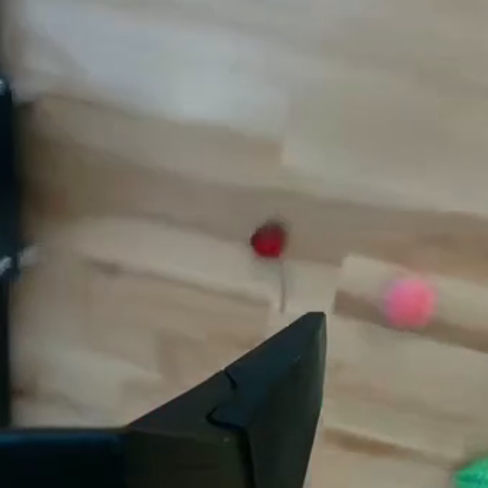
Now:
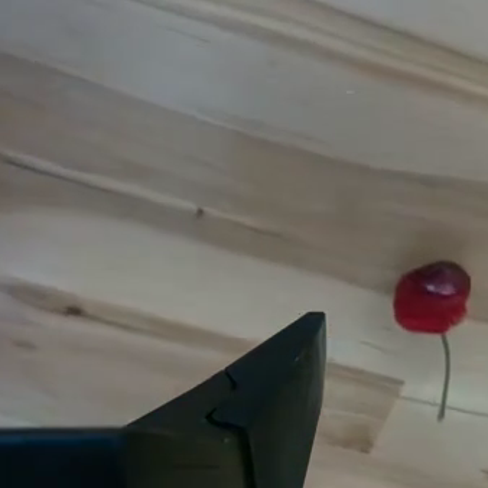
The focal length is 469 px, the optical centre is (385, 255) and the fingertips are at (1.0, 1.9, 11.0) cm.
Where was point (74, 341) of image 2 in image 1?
[114, 289]
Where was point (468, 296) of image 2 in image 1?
[283, 242]
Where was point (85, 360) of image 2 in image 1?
[118, 301]
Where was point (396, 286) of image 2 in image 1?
[253, 241]
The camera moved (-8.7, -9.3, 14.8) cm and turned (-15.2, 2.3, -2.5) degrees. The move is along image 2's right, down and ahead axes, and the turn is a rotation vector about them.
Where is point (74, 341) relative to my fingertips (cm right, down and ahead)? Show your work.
In image 1: (114, 289)
Lens distortion: small
With the camera's turn undone = (114, 289) rotated by (15.2, -2.3, 2.5) degrees = (84, 150)
Parallax in y = 150 - 341 = -191 px
Pixels from centre = 150 - 255 = -105 px
Depth = (focal length · move down - pixels from centre · move ahead) / parallax = (469 · (-9.3) - (-105) · 14.8) / (-191) = (-4361.7 - (-1554)) / (-191) = -2807.7 / (-191) = 14.7 cm
Right of the camera ≈ -9.9 cm
Down from the camera ≈ 2.7 cm
Offset = (right, down, depth) - fingertips = (-9.9, 2.7, 14.7) - (1.0, 1.9, 11.0) = (-10.9, 0.8, 3.7) cm
Between the fingers? no
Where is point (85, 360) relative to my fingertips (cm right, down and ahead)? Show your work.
In image 1: (118, 301)
Lens distortion: small
With the camera's turn undone = (118, 301) rotated by (15.2, -2.3, 2.5) degrees = (90, 163)
Parallax in y = 163 - 360 = -197 px
Pixels from centre = 163 - 255 = -92 px
Depth = (focal length · move down - pixels from centre · move ahead) / parallax = (469 · (-9.3) - (-92) · 14.8) / (-197) = (-4361.7 - (-1361.6)) / (-197) = -3000.1 / (-197) = 15.2 cm
Right of the camera = (x - centre x) · depth / focal length = (85 - 385) · 15.2 / 469 = -9.7 cm
Down from the camera = (y - centre y) · depth / focal length = (360 - 255) · 15.2 / 469 = 3.4 cm
Offset = (right, down, depth) - fingertips = (-9.7, 3.4, 15.2) - (1.0, 1.9, 11.0) = (-10.7, 1.5, 4.2) cm
Between the fingers? no
